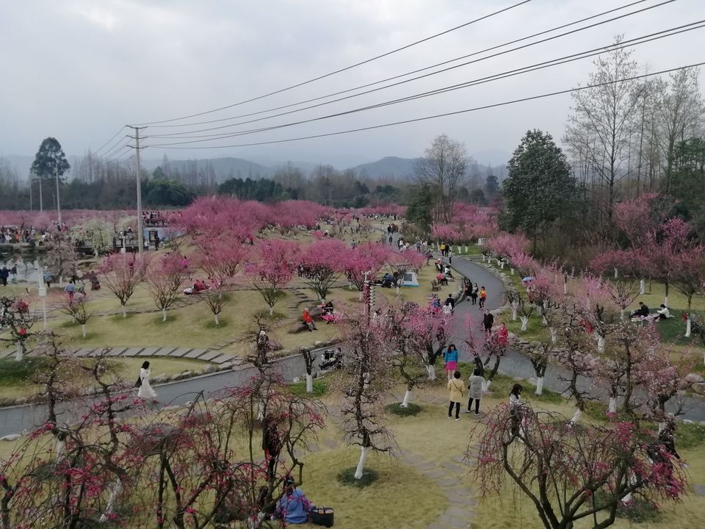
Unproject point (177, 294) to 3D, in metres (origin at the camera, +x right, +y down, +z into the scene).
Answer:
(-8.63, 1.50, 25.86)

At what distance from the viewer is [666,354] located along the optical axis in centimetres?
1229

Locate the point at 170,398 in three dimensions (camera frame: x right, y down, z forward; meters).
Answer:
(-5.20, 3.82, 14.96)

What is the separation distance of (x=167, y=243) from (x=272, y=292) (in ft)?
93.9

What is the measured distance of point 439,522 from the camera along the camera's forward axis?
848cm

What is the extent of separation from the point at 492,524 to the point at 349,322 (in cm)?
651

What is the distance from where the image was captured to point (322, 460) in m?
10.9

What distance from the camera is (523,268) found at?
31609 millimetres

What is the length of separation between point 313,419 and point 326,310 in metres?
14.5

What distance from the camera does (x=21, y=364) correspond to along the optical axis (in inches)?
667

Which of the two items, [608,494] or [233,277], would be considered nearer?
[608,494]

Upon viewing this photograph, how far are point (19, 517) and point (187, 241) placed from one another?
41080mm

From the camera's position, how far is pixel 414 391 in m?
14.9

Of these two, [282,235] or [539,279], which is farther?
[282,235]

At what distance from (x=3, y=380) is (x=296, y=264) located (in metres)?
14.0

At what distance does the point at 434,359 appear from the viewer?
52.0 feet

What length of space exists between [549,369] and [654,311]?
8646mm

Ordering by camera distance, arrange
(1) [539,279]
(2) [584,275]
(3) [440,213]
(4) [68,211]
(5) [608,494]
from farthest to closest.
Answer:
(4) [68,211], (3) [440,213], (2) [584,275], (1) [539,279], (5) [608,494]

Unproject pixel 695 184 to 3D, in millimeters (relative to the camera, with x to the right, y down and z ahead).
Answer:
(22972, -5392, 35188)

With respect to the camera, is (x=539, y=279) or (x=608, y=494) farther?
(x=539, y=279)

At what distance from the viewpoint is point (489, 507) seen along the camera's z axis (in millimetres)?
8844

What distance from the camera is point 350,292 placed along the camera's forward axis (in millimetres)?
29047

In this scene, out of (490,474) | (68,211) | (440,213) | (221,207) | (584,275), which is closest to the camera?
(490,474)
